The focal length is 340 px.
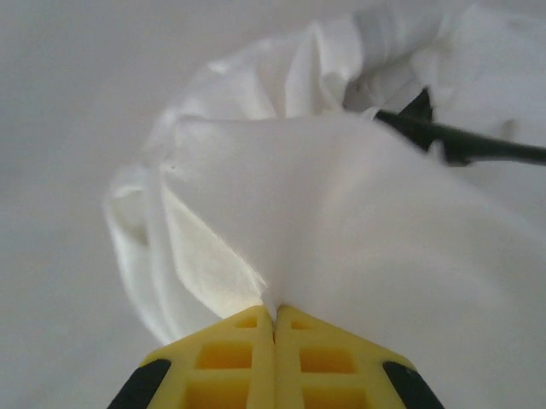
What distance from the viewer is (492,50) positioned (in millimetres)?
183

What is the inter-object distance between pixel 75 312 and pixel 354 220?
0.201m

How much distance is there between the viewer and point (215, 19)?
0.221 metres

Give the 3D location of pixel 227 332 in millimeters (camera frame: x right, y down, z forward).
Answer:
(-10, 29, 75)

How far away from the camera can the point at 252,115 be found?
0.159 metres

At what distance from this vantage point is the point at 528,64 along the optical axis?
0.612 ft

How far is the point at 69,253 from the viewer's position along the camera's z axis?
0.223 meters

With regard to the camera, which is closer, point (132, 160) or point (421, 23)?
point (421, 23)

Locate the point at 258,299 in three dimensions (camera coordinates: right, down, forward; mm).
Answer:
(-4, 29, 101)

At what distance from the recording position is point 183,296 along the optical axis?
0.175 m

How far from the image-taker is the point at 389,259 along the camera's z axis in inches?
4.55

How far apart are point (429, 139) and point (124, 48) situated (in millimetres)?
208

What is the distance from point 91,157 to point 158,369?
0.668 feet

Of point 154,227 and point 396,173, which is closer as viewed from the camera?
point 396,173

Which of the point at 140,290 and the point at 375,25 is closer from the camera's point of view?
the point at 375,25

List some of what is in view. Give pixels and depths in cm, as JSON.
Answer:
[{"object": "t-shirt", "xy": [342, 196], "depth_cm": 11.2}]

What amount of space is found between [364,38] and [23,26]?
0.248 metres

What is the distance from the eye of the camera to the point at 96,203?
0.223 metres
